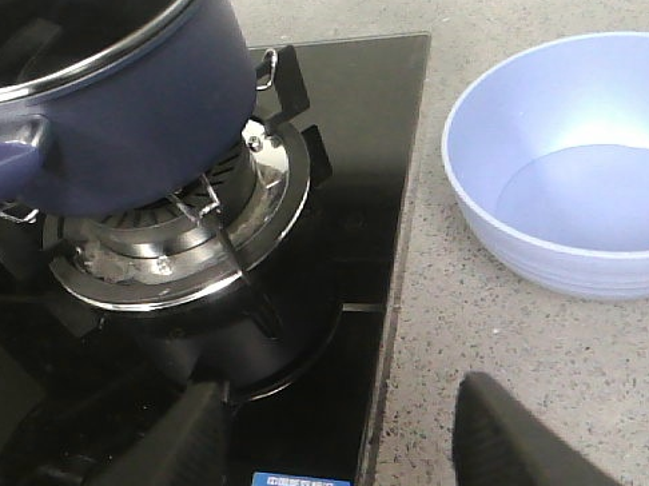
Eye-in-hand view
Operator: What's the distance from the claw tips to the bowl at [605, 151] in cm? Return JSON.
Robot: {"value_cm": 30.5}
